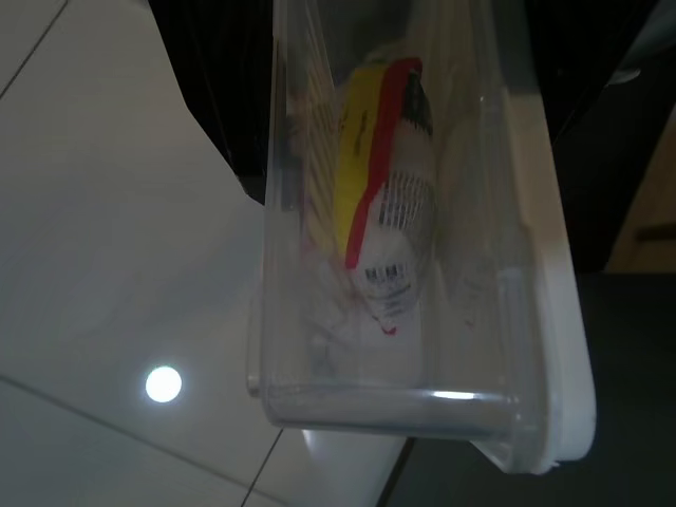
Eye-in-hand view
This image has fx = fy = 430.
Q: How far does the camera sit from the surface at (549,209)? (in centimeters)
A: Roughly 6.0 cm.
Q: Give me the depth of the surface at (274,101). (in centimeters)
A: Roughly 7.1 cm.
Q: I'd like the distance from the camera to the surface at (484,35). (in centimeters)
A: Roughly 7.0 cm.
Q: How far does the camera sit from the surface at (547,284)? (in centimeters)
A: Roughly 5.8 cm.
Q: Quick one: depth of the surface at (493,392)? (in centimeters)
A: Roughly 6.3 cm.
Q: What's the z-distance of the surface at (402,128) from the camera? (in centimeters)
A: Roughly 8.6 cm.
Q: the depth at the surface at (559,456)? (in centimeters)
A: Roughly 5.5 cm.
